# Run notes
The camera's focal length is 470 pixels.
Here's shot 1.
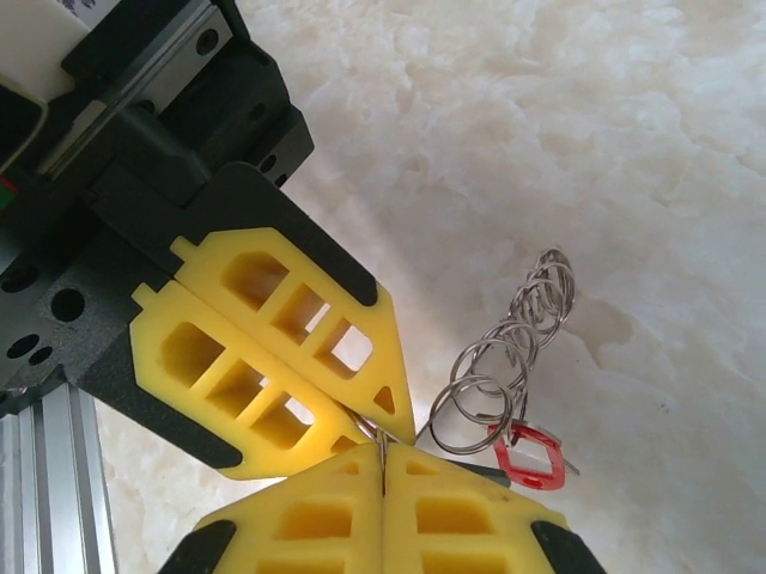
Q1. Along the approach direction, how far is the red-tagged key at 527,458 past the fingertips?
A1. approx. 8.2 cm

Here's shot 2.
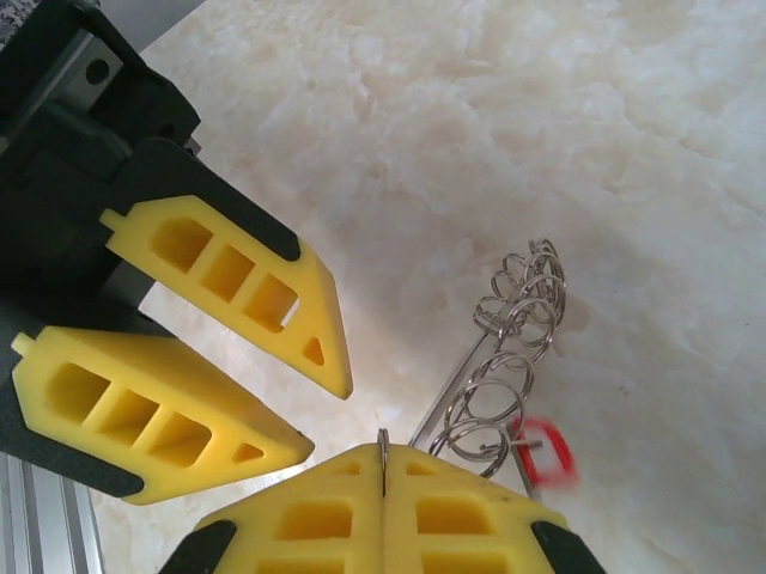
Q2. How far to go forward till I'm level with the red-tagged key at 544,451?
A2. approx. 8.8 cm

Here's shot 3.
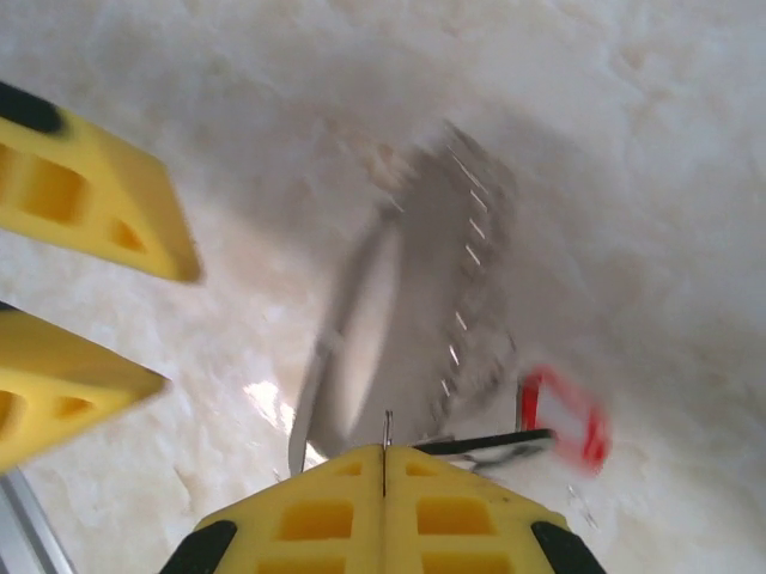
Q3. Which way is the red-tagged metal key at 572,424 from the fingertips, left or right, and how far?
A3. 7.5 cm to the right

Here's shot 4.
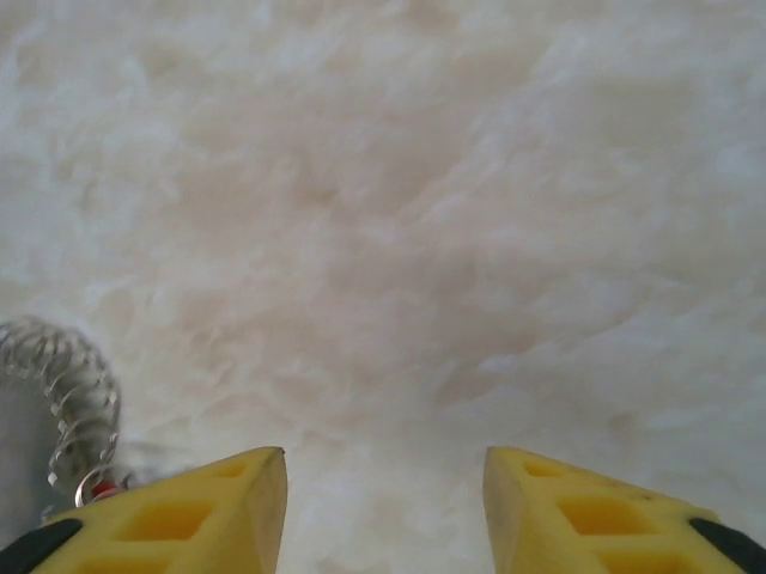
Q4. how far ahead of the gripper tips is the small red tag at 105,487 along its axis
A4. approx. 7.5 cm

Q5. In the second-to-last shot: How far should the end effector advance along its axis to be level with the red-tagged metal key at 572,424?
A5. approx. 7.5 cm

